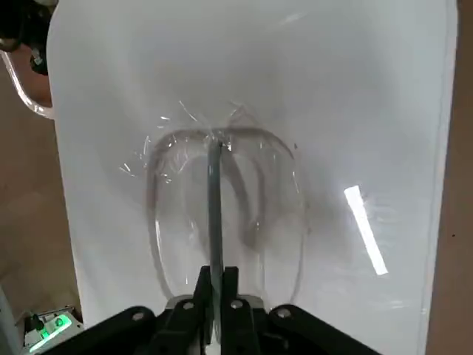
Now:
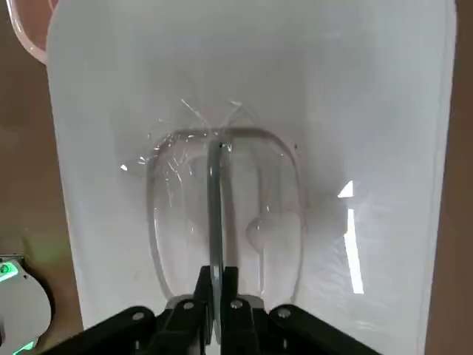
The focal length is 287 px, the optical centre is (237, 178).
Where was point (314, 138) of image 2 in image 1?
[284, 99]
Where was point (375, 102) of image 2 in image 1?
[334, 45]
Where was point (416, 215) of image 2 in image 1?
[414, 149]
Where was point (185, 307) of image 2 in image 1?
on the gripper
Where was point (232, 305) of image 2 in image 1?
on the gripper
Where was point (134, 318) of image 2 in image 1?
on the gripper
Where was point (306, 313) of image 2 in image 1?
on the gripper
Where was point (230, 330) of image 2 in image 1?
on the gripper
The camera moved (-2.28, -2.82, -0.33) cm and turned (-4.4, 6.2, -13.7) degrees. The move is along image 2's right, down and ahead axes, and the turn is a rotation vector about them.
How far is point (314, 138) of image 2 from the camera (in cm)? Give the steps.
Match in image 1: (284, 99)
Lens distortion: small
Without the rotation = (284, 99) rotated by (4.4, -6.2, 13.7) degrees = (274, 86)
Shift in y = 86 - 138 = -52 px
Pixels from centre = 86 - 178 = -92 px
Depth = (focal length * move down - pixels from centre * move ahead) / shift = (287 * (-2.82) - (-92) * (-0.33)) / (-52) = (-809.34 - 30.36) / (-52) = -839.7 / (-52) = 16.1 cm
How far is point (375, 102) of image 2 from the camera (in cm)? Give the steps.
Match in image 1: (334, 45)
Lens distortion: small
Without the rotation = (334, 45) rotated by (4.4, -6.2, 13.7) degrees = (334, 46)
Shift in y = 46 - 102 = -56 px
Pixels from centre = 46 - 178 = -132 px
Depth = (focal length * move down - pixels from centre * move ahead) / shift = (287 * (-2.82) - (-132) * (-0.33)) / (-56) = (-809.34 - 43.56) / (-56) = -852.9 / (-56) = 15.2 cm
